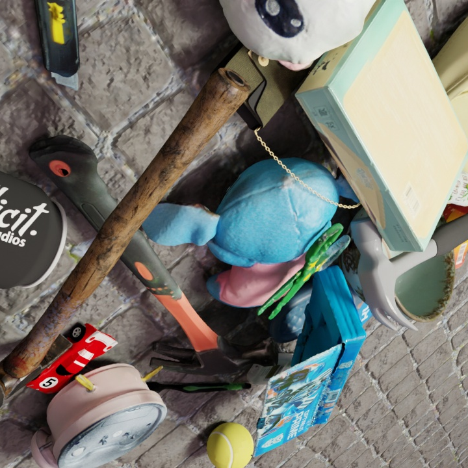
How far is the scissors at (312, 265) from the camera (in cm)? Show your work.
Opposite edges: (257, 314), (343, 228)
Actual size across the line of sight ≈ 11.9 cm
Apparent size = √((343 - 257)² + (314 - 228)²) = 122 px
Focal length ≈ 600 px
Depth = focal length × actual size / apparent size = 600 × 11.9 / 122 = 58.5 cm
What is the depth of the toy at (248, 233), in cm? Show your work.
Opposite edges: (323, 165), (209, 292)
Actual size across the line of sight ≈ 17.0 cm
Apparent size = √((323 - 209)² + (292 - 165)²) = 171 px
Depth = focal length × actual size / apparent size = 600 × 17.0 / 171 = 59.6 cm
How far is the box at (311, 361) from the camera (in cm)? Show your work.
Opposite edges: (337, 266), (255, 456)
Actual size across the line of sight ≈ 23.7 cm
Apparent size = √((337 - 255)² + (456 - 266)²) = 207 px
Depth = focal length × actual size / apparent size = 600 × 23.7 / 207 = 68.7 cm
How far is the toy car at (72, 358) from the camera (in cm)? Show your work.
Opposite edges: (29, 387), (100, 331)
Actual size across the line of sight ≈ 8.9 cm
Apparent size = √((100 - 29)² + (387 - 331)²) = 90 px
Depth = focal length × actual size / apparent size = 600 × 8.9 / 90 = 59.3 cm
